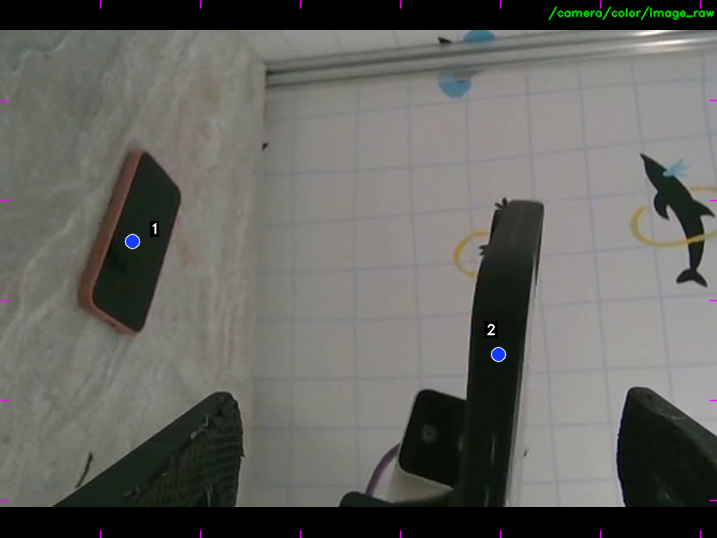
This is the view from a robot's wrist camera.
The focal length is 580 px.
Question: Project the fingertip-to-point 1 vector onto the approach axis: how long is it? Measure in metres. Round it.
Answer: 0.34 m

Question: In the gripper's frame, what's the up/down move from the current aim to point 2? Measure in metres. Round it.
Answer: 0.01 m up

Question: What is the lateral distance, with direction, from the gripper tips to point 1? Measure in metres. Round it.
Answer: 0.24 m to the left

